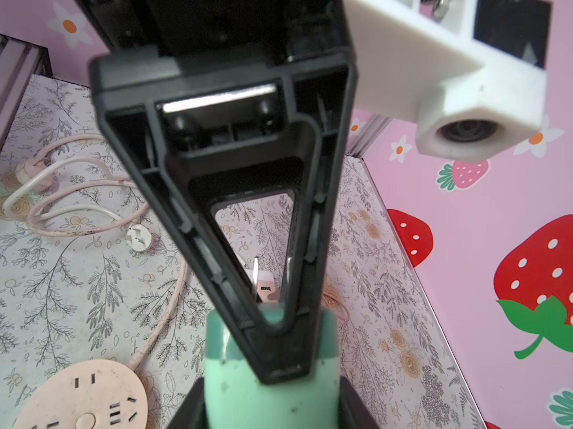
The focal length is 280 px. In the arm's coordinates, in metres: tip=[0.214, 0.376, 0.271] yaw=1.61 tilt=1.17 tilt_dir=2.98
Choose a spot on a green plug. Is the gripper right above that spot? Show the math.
Green plug: pixel (268, 423)
Going straight down, the gripper lands at: (269, 395)
Error right in the image ≈ -0.006 m
Error up in the image ≈ -0.010 m
Image right, in the arm's axes = (cos(yaw), sin(yaw)) = (cos(1.61), sin(1.61)) = (-0.039, 0.999)
Image up, in the arm's axes = (-sin(yaw), cos(yaw)) = (-0.999, -0.039)
Move = error right * image right + error up * image up = -0.006 * (-0.039, 0.999) + (-0.010) * (-0.999, -0.039) = (0.010, -0.006) m
New position = tip + move = (0.214, 0.376) + (0.010, -0.006) = (0.224, 0.370) m
Length of the move = sqrt(0.010^2 + (-0.006)^2) = 0.012 m
Lined up (within 0.02 m)? 0.012 < 0.02, so yes
